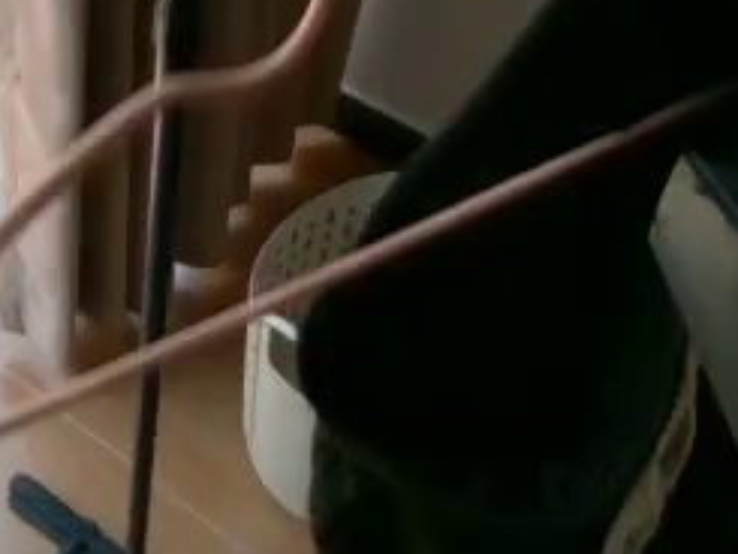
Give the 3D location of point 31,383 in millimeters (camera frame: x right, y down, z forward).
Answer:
(-487, 154, 1366)

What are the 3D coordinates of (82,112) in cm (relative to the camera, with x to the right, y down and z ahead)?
(-34.1, -19.6, 112.3)

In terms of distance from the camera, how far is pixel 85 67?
109.2 cm

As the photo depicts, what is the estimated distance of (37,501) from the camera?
48.34 inches

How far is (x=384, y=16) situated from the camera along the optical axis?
1.784 meters

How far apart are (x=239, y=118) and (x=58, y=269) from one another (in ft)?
1.091

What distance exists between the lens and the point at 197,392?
141.7 centimetres

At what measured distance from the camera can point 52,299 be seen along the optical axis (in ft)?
4.392

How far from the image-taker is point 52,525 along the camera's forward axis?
1212 mm

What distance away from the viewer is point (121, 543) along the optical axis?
4.031 ft

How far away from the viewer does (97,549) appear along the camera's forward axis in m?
1.205

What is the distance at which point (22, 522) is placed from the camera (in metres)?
1.217

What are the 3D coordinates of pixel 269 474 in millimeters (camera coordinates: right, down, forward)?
(-134, 257, 1290)
